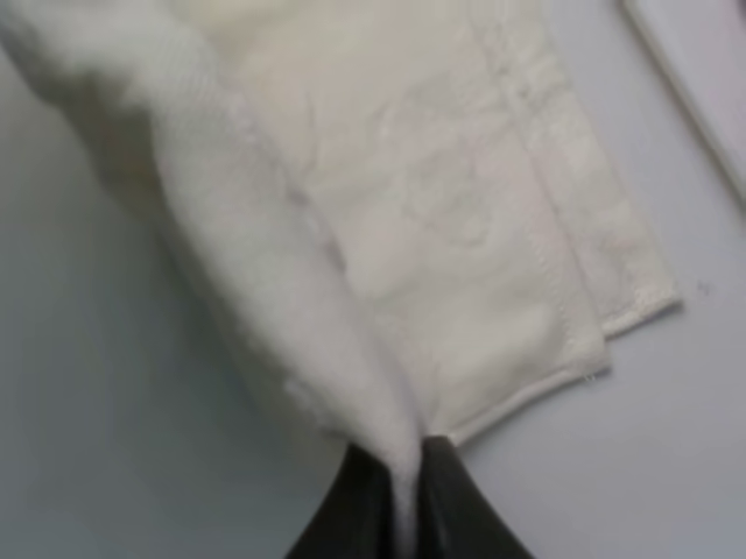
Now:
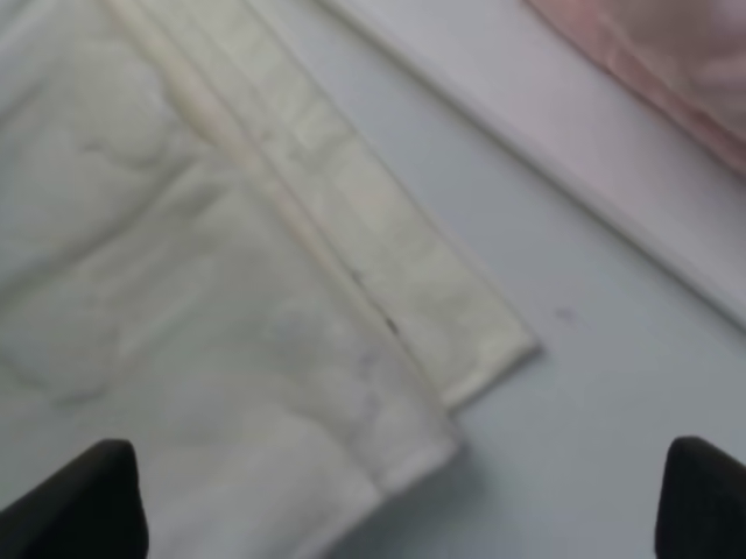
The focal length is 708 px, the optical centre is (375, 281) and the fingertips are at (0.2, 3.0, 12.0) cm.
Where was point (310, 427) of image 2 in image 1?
[481, 300]
